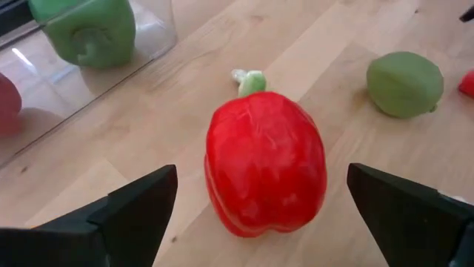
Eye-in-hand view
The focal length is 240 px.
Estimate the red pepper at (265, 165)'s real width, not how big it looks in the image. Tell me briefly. 0.066 m
